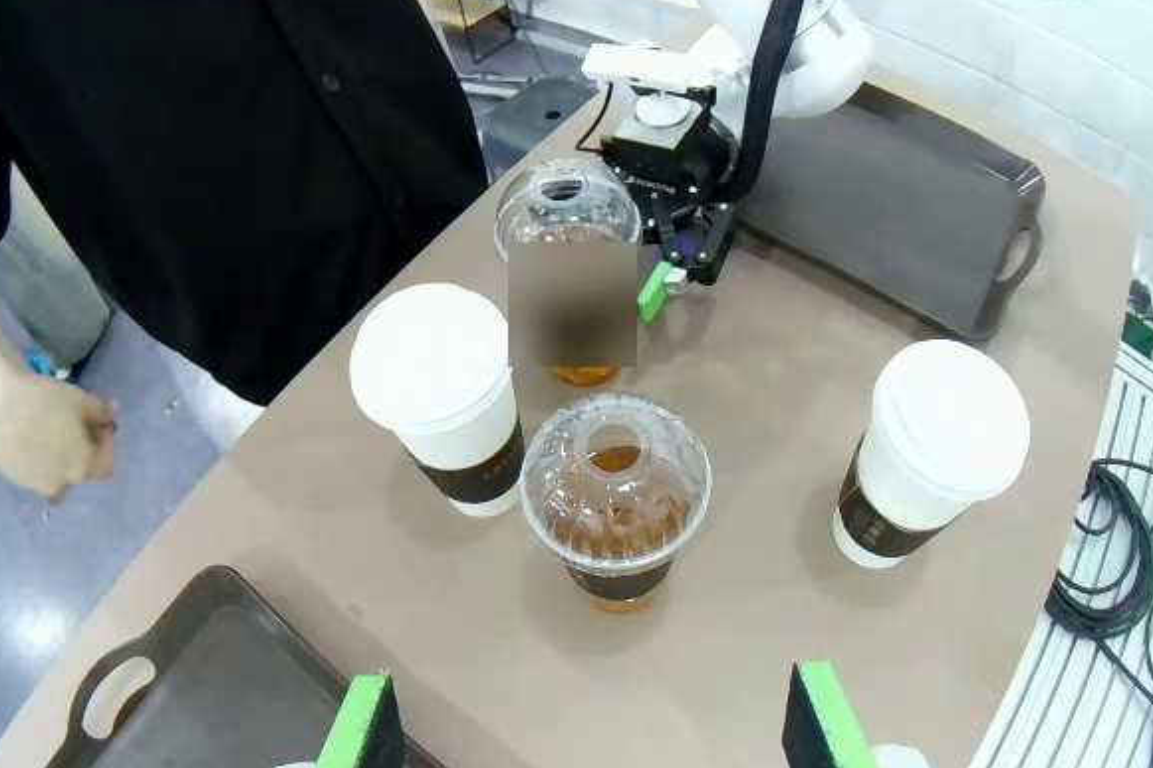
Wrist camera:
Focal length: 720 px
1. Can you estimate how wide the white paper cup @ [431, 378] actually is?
8 cm
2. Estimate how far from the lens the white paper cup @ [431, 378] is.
36 cm
